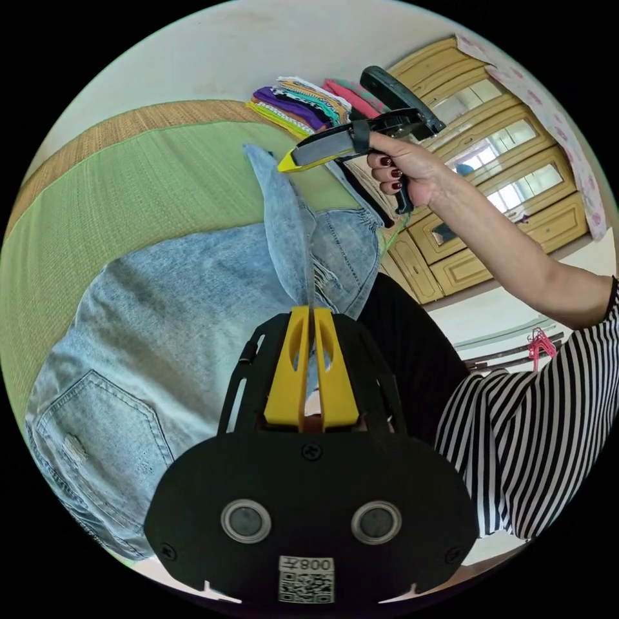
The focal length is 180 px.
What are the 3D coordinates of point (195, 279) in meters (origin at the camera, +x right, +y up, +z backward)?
(-0.178, 0.056, -0.236)

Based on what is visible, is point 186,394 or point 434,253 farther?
point 434,253

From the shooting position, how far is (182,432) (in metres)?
0.161

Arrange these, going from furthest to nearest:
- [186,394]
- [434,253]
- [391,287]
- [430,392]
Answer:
[434,253] > [391,287] > [430,392] > [186,394]

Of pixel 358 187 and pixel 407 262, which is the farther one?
pixel 407 262

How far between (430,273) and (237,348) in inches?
69.17

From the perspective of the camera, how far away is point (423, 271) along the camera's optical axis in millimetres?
1483

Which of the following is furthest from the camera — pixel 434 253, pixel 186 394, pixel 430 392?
pixel 434 253

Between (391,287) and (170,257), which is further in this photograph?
(391,287)

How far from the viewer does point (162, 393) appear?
6.34 inches

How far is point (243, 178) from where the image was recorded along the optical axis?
1.091 ft

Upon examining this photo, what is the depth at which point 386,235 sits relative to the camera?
64.3 cm

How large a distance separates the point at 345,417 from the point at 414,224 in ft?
5.418

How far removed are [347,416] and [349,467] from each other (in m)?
0.021

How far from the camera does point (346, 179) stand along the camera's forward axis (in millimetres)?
587

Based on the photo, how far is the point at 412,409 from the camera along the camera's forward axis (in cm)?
34.2

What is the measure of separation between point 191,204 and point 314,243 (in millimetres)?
273

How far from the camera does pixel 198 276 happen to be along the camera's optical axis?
0.240m

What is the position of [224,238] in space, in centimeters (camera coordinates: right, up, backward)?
(-15.4, 13.4, -27.4)

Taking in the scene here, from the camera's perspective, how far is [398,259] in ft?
5.181

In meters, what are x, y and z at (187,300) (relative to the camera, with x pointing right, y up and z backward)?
(-0.180, 0.023, -0.222)

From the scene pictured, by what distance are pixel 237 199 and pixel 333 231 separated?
0.252 metres

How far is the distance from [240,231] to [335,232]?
0.845ft
